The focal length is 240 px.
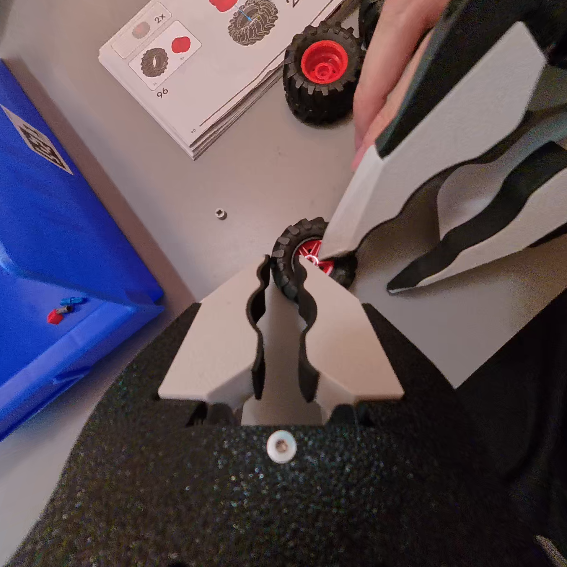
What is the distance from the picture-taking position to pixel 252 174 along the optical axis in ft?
0.59

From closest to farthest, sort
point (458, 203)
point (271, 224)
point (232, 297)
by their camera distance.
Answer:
point (232, 297)
point (458, 203)
point (271, 224)

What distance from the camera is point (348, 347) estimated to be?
0.255 ft

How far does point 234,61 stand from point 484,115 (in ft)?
0.63

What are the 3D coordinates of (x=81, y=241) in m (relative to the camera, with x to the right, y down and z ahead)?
(-0.104, -0.022, 0.123)

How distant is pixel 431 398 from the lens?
63 mm

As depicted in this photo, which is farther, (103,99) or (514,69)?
(103,99)

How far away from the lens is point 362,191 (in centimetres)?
9.7

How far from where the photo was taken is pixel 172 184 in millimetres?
186

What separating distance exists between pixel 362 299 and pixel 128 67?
26.3cm

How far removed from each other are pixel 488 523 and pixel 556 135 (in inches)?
5.14

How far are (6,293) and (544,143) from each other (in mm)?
345

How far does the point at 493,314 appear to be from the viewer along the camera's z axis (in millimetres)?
156

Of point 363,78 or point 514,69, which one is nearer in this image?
point 514,69

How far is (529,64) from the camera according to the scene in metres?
0.06

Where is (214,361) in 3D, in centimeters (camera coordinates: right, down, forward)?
(-2.1, 2.4, 7.3)

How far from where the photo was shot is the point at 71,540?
1.52 inches
